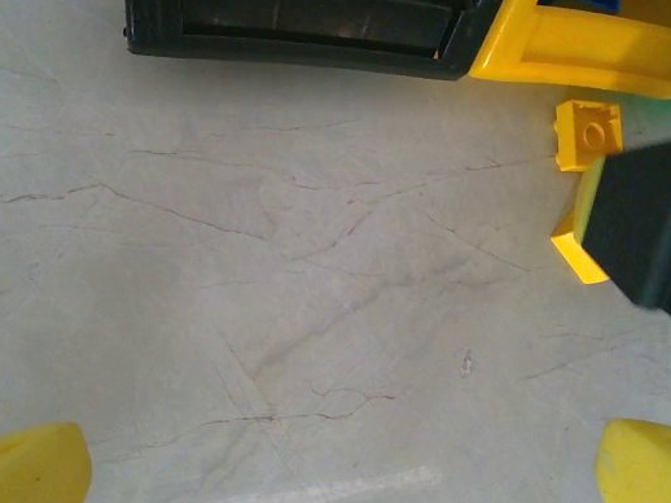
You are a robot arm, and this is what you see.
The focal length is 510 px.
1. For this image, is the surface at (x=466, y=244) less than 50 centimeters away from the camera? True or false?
true
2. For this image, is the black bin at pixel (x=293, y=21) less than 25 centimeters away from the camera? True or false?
true
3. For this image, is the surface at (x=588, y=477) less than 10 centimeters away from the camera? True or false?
false
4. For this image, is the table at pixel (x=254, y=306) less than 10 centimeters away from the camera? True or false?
false
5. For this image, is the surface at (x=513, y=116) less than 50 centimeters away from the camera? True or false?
true
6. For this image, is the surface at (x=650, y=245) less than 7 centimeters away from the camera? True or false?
false
